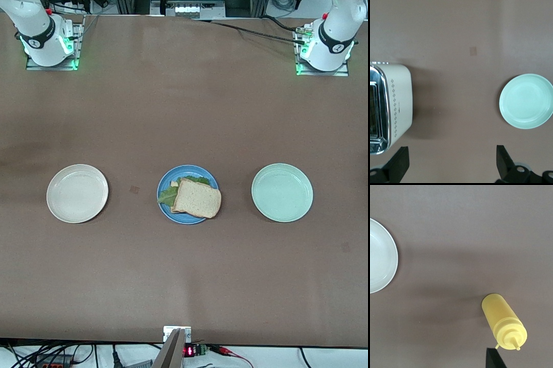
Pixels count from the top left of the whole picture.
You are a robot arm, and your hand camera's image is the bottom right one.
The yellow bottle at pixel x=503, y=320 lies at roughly 40.6cm from the camera.
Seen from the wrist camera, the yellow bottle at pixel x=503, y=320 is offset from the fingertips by 13.7cm to the right.
